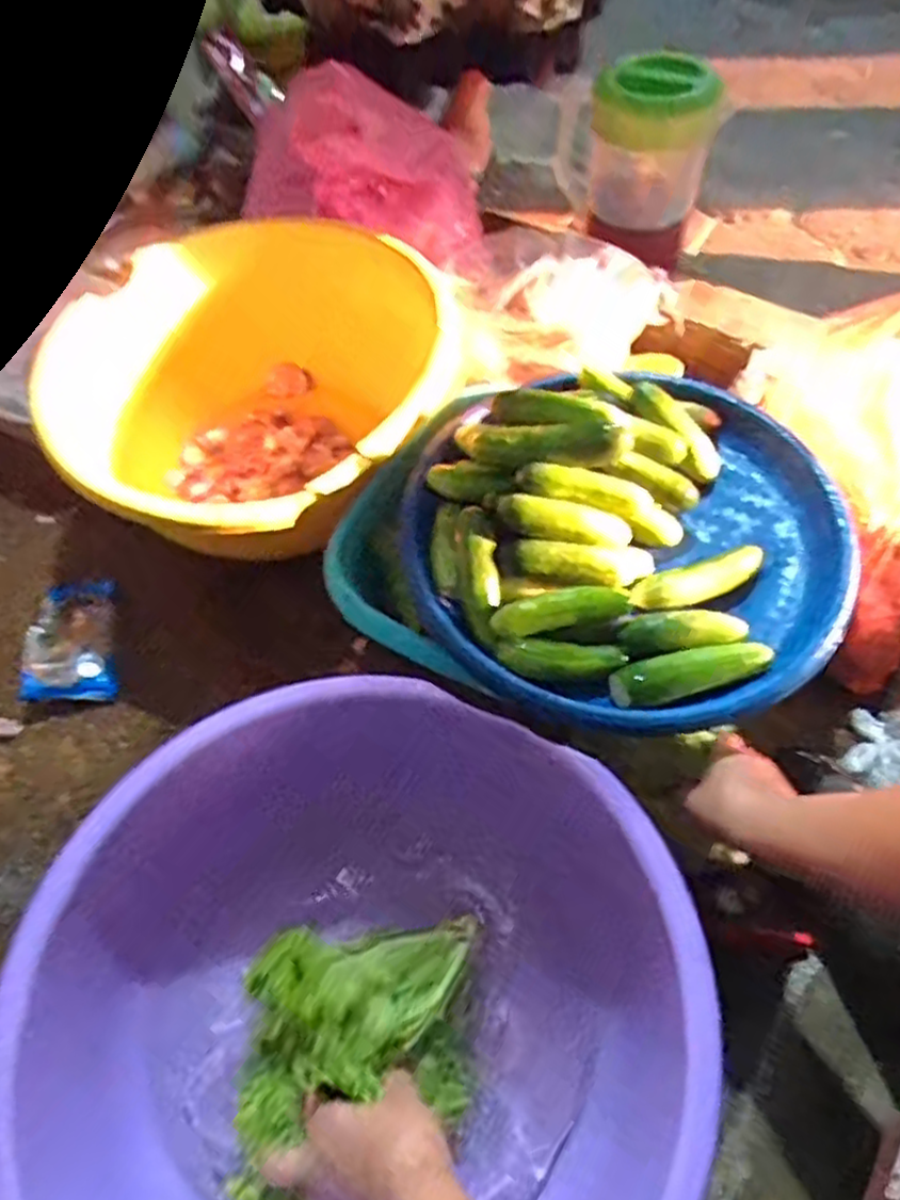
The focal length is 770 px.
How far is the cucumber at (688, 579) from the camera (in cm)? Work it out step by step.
Edges: (629, 602), (763, 560)
Real size ≈ 11.8 cm
Size in the image = √((763 − 629)² + (602 − 560)²) = 140 px
Distance from the camera = focal length × real size ÷ size in the image = 770 × 11.8 ÷ 140 = 64.9 cm
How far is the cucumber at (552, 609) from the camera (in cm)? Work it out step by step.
Edges: (489, 625), (628, 597)
Real size ≈ 11.3 cm
Size in the image = √((628 − 489)² + (625 − 597)²) = 142 px
Distance from the camera = focal length × real size ÷ size in the image = 770 × 11.3 ÷ 142 = 61.3 cm
